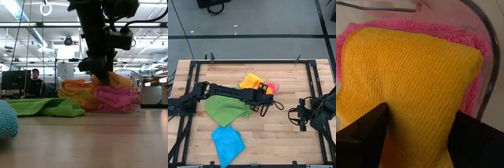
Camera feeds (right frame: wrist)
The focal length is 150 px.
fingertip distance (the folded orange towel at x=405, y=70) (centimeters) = 3
